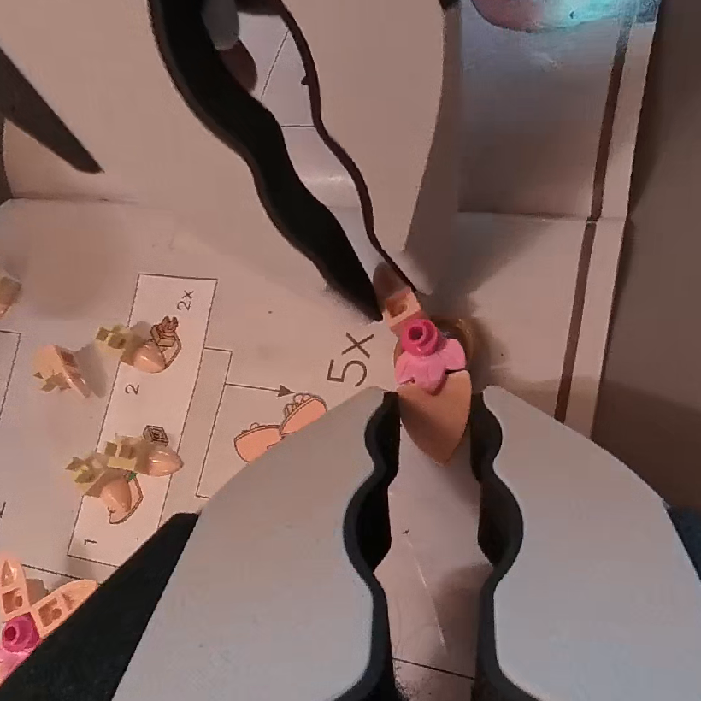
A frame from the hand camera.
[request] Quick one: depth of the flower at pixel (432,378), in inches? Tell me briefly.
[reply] In this image, the depth of the flower at pixel (432,378) is roughly 5.5 inches.
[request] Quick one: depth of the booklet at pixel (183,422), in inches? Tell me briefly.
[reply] In this image, the depth of the booklet at pixel (183,422) is roughly 6.9 inches.
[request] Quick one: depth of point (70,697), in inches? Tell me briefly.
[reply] In this image, the depth of point (70,697) is roughly 2.8 inches.
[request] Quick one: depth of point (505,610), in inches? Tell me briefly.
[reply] In this image, the depth of point (505,610) is roughly 2.9 inches.
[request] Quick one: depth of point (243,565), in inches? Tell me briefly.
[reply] In this image, the depth of point (243,565) is roughly 3.4 inches.
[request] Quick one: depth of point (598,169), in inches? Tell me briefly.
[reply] In this image, the depth of point (598,169) is roughly 6.0 inches.
